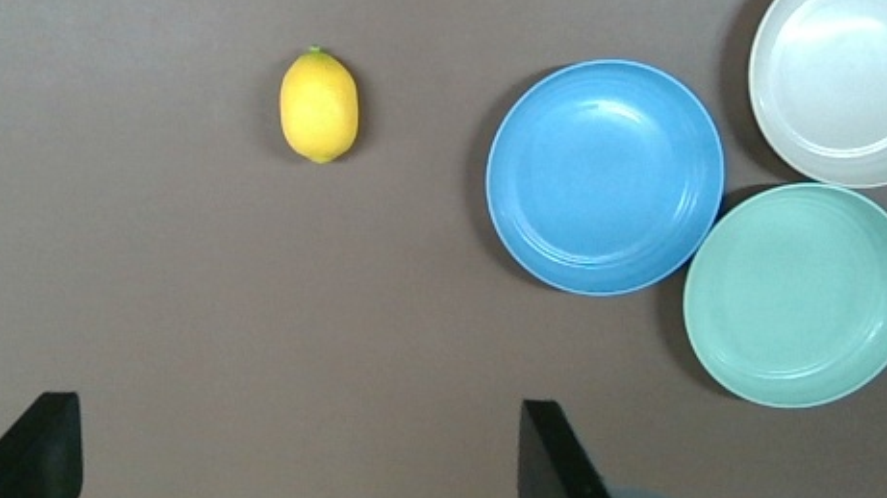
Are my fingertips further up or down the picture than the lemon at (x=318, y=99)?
down

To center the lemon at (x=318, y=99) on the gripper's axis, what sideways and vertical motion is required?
left 1.4 cm and up 6.8 cm

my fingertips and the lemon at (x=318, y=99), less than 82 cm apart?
yes

